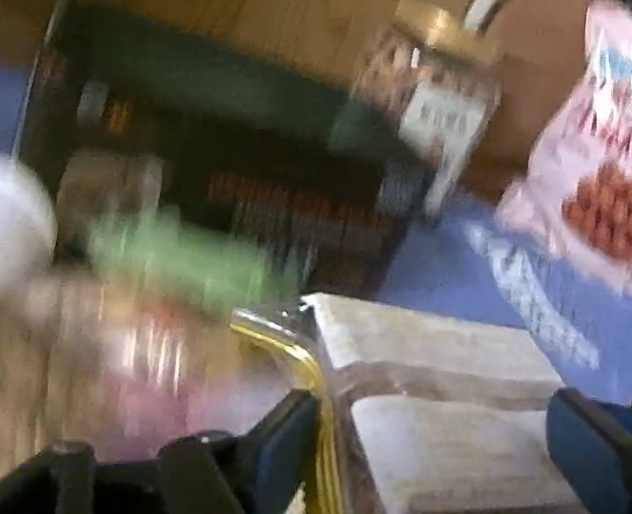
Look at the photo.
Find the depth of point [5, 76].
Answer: Approx. 37.4 cm.
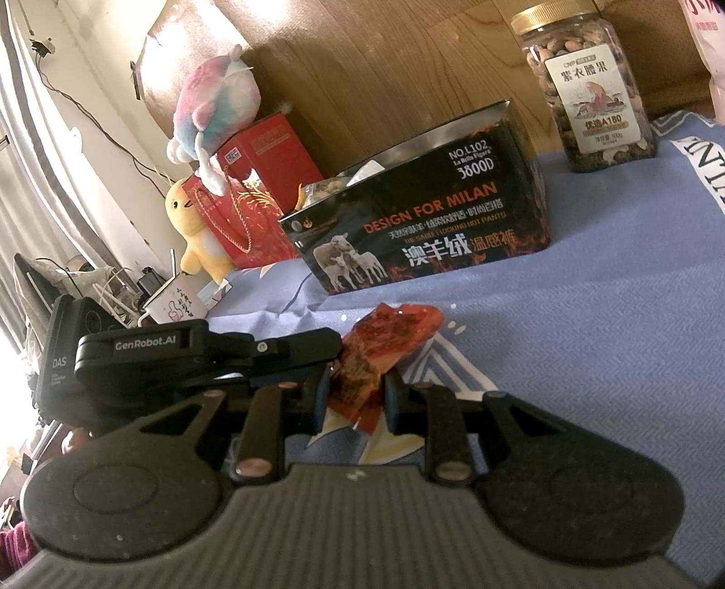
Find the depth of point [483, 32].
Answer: Approx. 26.5 cm.
